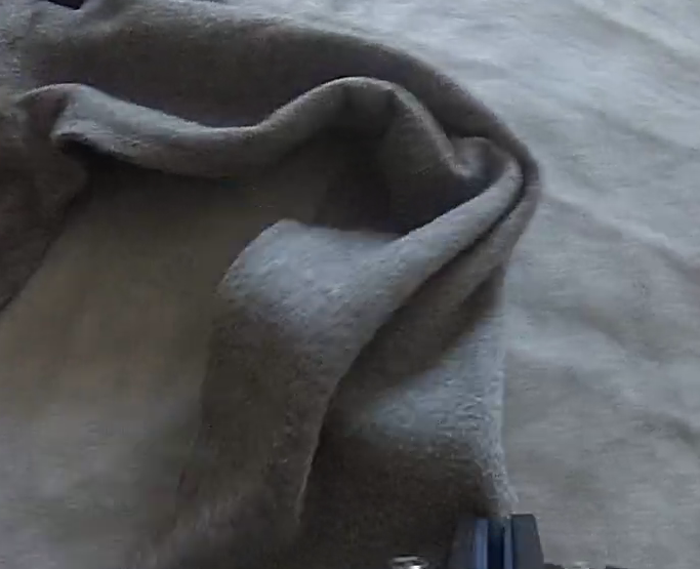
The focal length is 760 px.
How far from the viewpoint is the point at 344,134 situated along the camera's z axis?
196mm

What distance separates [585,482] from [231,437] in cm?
9.9

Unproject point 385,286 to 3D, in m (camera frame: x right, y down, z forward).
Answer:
(0.007, 0.000, 0.151)

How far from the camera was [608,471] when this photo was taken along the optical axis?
0.193 meters

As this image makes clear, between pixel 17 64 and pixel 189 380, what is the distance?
0.132 meters

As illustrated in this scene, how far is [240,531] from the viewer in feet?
0.461

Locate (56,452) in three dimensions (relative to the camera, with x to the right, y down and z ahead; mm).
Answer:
(-74, 39, 175)

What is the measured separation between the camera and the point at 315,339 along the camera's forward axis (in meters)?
0.143

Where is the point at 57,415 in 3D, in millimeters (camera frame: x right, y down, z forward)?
(-74, 31, 180)

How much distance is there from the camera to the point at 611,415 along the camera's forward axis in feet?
0.662

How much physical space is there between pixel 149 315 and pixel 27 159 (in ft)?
0.189

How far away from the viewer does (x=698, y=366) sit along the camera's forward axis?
21.4 centimetres

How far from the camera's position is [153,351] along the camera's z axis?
19.2cm

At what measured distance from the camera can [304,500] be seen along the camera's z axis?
0.144 metres

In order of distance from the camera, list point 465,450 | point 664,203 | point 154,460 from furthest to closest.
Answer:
point 664,203 → point 154,460 → point 465,450

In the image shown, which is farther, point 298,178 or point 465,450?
point 298,178

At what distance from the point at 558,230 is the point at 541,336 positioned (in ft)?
0.130

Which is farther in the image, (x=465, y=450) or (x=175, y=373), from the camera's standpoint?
(x=175, y=373)

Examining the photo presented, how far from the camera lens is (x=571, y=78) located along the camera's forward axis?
27.2 centimetres

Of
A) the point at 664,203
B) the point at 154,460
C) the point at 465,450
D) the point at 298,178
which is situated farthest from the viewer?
the point at 664,203

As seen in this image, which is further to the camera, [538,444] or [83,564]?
[538,444]

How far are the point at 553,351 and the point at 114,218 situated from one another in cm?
13.0

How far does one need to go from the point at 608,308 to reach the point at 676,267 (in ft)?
0.112
